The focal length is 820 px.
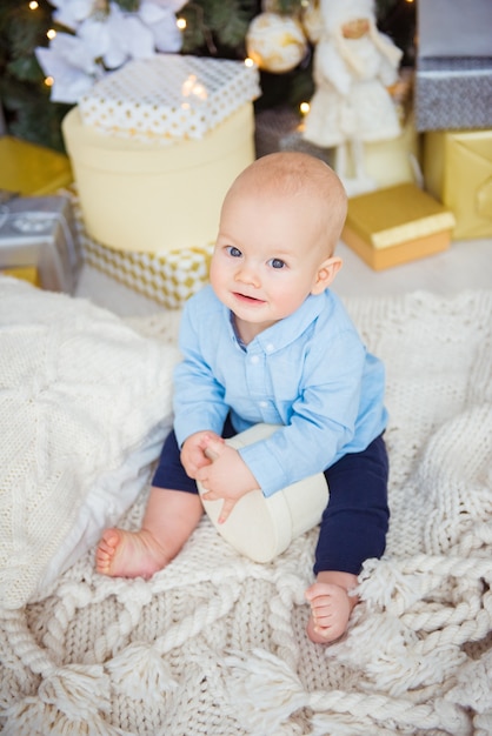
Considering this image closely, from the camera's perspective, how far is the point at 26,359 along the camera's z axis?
103 centimetres

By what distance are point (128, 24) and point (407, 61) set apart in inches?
28.3

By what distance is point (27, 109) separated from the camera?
2.03m

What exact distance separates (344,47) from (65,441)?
1.07m

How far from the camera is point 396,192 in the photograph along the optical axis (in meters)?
1.78

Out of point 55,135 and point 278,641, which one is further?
point 55,135

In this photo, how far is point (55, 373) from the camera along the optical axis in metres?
1.04

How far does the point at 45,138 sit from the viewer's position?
6.82 feet

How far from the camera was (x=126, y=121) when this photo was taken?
1.51m

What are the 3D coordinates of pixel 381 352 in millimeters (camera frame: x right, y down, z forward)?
(223, -26, 1341)

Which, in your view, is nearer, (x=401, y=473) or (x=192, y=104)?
(x=401, y=473)

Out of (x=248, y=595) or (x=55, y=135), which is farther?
(x=55, y=135)

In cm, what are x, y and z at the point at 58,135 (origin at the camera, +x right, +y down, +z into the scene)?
(-46, -57, 200)

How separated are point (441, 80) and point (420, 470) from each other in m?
0.89

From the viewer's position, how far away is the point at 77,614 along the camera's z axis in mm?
960

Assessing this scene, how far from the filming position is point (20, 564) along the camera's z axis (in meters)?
0.92

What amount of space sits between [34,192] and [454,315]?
1.00 metres

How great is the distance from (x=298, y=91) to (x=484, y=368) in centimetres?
94

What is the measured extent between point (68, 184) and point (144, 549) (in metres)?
1.11

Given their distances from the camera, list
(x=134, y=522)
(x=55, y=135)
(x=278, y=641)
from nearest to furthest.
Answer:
(x=278, y=641), (x=134, y=522), (x=55, y=135)

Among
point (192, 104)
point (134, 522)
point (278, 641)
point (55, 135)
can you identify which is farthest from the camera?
point (55, 135)

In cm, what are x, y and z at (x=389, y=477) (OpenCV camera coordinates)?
(20, 15, 113)

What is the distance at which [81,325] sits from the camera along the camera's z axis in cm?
112
